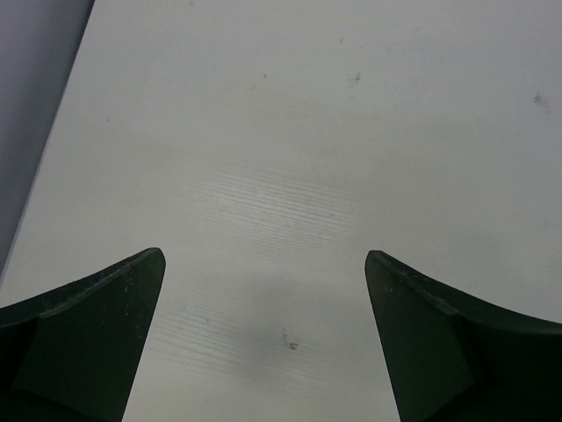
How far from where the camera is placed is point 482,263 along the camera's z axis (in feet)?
1.090

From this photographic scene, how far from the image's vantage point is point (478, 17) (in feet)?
1.181

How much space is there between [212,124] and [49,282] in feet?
0.718

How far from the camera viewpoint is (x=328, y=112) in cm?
34.6

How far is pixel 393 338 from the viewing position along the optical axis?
0.377 feet

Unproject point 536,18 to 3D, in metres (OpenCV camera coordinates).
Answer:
(0.275, -0.210, 0.360)

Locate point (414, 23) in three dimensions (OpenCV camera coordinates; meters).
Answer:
(0.146, -0.205, 0.358)

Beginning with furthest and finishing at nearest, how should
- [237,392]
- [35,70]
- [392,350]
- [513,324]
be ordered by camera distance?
[35,70] > [237,392] > [392,350] > [513,324]

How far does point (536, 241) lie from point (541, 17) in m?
0.238

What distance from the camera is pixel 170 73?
34.8cm

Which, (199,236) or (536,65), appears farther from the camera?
(536,65)

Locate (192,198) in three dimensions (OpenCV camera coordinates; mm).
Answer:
(-82, -19, 335)

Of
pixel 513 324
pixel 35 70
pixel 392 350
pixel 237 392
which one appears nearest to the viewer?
pixel 513 324

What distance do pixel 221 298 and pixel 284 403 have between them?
112 millimetres

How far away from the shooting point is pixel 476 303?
87 millimetres

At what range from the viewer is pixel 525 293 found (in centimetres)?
33.0

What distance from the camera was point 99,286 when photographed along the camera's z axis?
0.098 meters

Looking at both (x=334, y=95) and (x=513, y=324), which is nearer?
(x=513, y=324)

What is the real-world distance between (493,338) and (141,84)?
0.370 m

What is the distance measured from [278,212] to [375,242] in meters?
0.098

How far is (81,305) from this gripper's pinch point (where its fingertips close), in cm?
7.7

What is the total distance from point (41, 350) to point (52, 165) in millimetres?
325

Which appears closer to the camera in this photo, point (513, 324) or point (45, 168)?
point (513, 324)

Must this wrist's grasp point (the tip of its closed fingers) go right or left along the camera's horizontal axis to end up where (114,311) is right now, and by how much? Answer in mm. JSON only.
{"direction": "left", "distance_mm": 44}

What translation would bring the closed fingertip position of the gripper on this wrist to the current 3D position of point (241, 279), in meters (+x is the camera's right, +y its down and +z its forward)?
(-0.028, 0.042, 0.178)

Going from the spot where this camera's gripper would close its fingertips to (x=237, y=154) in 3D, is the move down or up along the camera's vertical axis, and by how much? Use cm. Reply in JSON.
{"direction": "up", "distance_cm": 7.9}

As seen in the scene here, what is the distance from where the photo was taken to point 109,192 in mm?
334
